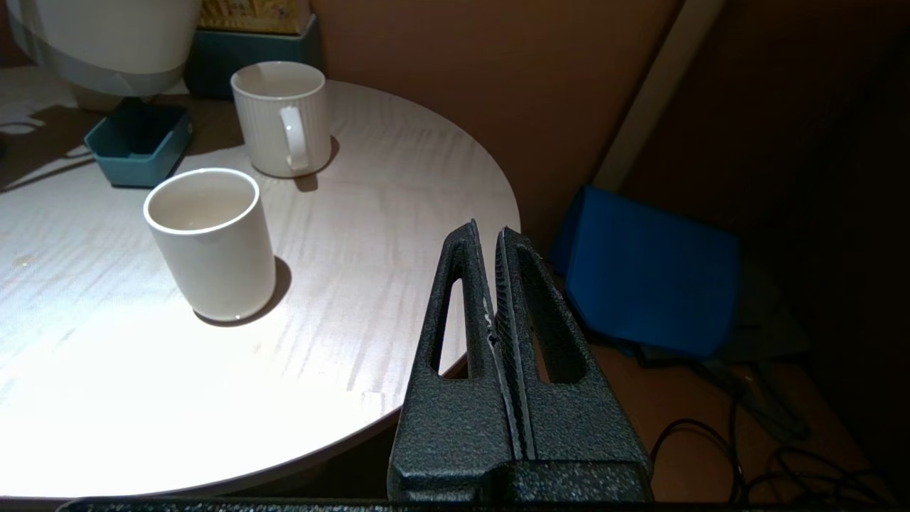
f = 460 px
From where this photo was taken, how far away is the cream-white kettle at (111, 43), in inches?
16.0 in, roughly.
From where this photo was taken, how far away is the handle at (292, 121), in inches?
17.8 in, roughly.
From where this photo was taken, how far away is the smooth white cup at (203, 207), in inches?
13.6 in, roughly.
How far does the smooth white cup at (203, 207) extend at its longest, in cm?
About 11.6 cm, I think.
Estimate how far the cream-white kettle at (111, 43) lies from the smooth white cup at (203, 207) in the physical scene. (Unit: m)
Looks like 0.203 m.
